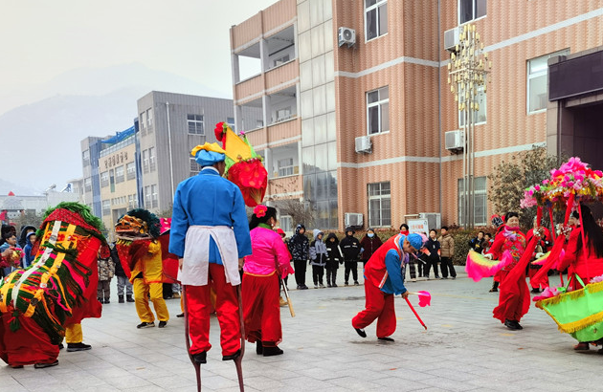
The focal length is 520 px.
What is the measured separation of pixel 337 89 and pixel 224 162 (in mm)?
19508

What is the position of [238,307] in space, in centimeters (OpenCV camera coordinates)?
(-52, 92, 433)

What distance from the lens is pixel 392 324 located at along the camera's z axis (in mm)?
6457

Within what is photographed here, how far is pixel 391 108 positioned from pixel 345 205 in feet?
16.0

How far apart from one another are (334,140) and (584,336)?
19.1 metres

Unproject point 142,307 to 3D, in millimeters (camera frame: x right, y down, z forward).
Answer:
(-2470, 1734, 8207)

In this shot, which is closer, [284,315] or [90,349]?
[90,349]

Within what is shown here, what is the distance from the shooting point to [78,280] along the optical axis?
237 inches

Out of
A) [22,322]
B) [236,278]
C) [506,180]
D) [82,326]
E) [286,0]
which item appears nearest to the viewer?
[236,278]

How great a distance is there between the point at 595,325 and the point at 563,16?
14.8 metres

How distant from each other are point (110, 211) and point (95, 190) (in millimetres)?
6368

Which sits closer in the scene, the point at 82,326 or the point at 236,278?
the point at 236,278

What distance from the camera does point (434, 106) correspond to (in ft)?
71.4

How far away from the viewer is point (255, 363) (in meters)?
5.56

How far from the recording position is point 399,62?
21.2 meters

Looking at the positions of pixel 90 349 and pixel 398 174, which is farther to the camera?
pixel 398 174

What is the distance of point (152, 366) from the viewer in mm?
5570

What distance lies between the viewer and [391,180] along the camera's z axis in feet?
71.9

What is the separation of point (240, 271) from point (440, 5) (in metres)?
20.0

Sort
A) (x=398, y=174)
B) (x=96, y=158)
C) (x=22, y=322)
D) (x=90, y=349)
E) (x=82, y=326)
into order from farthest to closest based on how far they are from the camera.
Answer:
(x=96, y=158)
(x=398, y=174)
(x=82, y=326)
(x=90, y=349)
(x=22, y=322)

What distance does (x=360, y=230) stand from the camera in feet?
76.0

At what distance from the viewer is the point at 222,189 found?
4.26 meters

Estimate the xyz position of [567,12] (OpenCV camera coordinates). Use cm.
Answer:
(870, -600, 1670)
